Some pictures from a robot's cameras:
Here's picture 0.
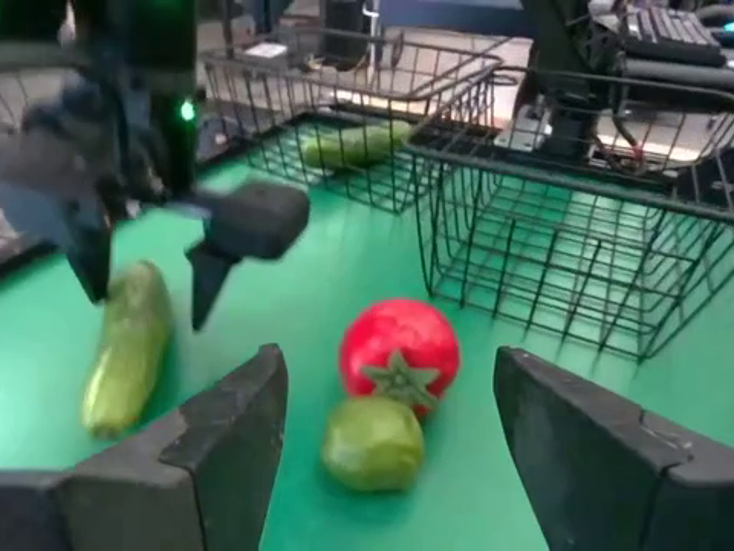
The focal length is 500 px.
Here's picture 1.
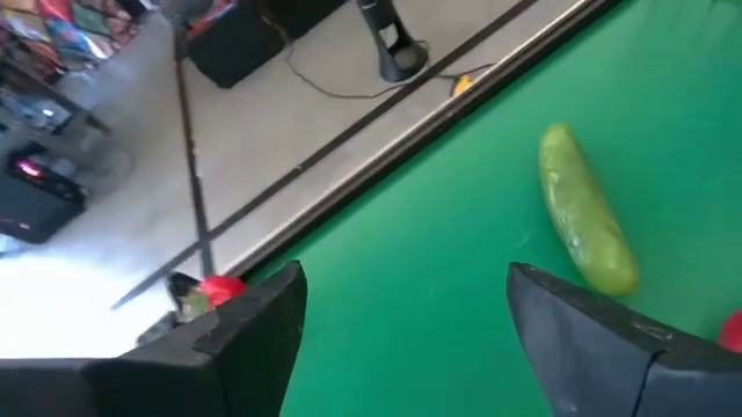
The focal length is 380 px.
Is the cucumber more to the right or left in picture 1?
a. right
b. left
a
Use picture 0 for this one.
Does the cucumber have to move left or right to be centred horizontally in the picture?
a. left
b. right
b
